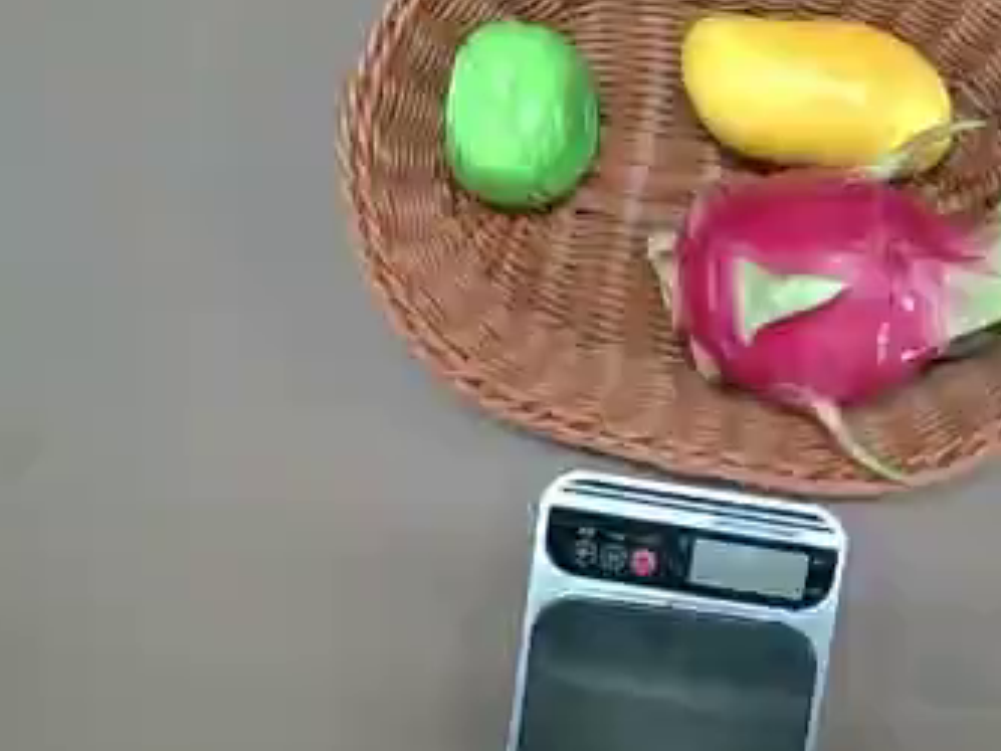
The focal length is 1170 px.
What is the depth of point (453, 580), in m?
0.58
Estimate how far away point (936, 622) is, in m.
0.58
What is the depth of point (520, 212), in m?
0.56
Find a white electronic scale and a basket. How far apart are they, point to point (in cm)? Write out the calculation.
White electronic scale: pixel (667, 689), depth ≈ 56.2 cm
Basket: pixel (450, 306), depth ≈ 53.5 cm
Offset across the image ≈ 20.6 cm
Depth offset = 56.2 - 53.5 = 2.7 cm
Straight-line distance = sqrt(offset across the image^2 + depth offset^2) = sqrt(20.6^2 + 2.7^2) = 20.8 cm
